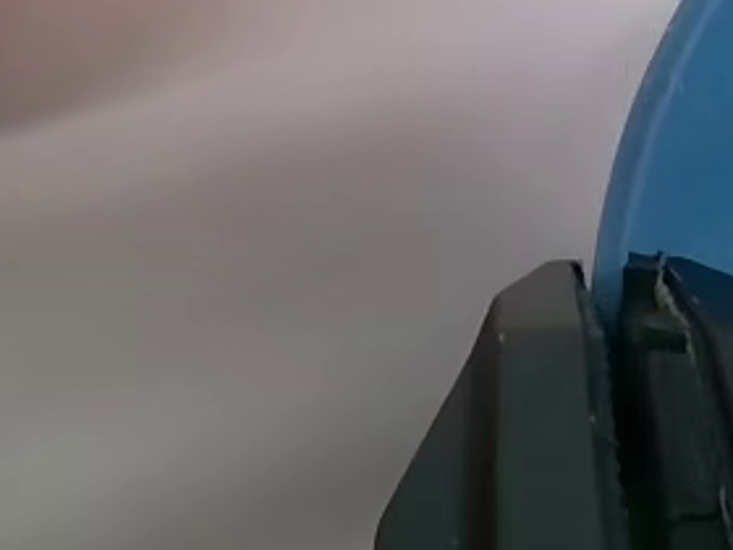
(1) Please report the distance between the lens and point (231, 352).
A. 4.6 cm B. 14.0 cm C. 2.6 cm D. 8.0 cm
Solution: B
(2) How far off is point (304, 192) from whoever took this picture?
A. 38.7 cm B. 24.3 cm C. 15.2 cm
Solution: C
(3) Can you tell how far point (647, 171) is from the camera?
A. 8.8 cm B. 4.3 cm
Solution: A
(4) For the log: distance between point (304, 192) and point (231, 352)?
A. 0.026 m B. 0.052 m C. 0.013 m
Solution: A
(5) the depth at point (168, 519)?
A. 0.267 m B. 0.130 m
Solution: B
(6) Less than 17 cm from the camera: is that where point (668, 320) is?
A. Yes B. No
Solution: A
